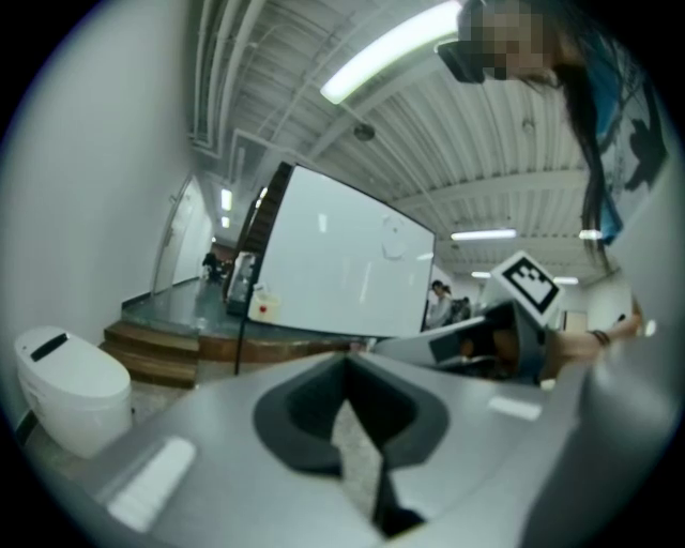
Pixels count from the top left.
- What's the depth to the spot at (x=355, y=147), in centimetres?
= 182.1
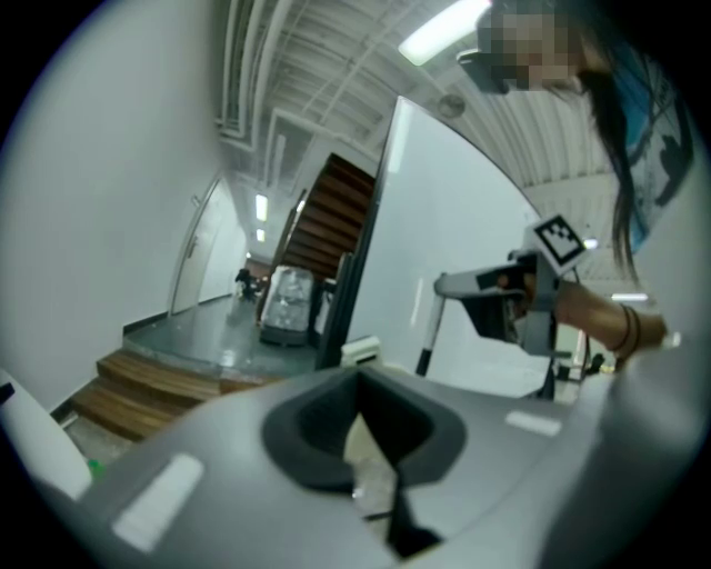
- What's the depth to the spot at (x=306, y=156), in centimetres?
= 176.7
